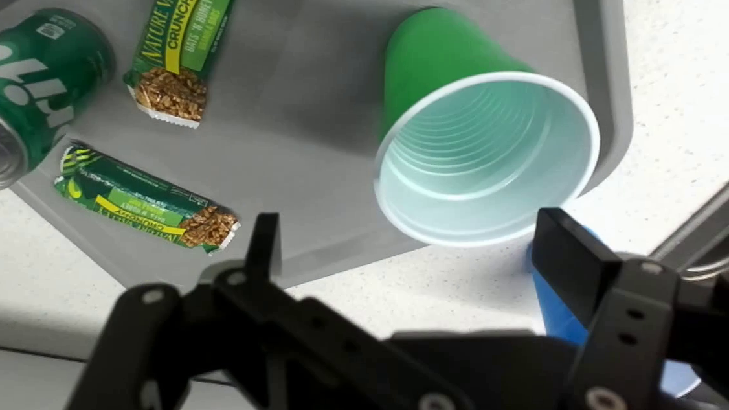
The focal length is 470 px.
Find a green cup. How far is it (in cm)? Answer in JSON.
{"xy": [488, 153], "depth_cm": 25.5}
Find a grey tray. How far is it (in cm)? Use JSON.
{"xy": [276, 156], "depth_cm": 34.4}
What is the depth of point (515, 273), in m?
0.427
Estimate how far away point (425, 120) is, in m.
0.289
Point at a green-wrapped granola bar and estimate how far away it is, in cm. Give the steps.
Location: (111, 188)
Endpoints: (61, 165), (230, 241)
Span in the image = √((230 - 61)² + (241 - 165)²) = 185 px
Physical span ≈ 13.4 cm
Depth = focal length × physical span / span in the image = 470 × 13.4 / 185 = 34.0 cm
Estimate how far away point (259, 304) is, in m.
0.100
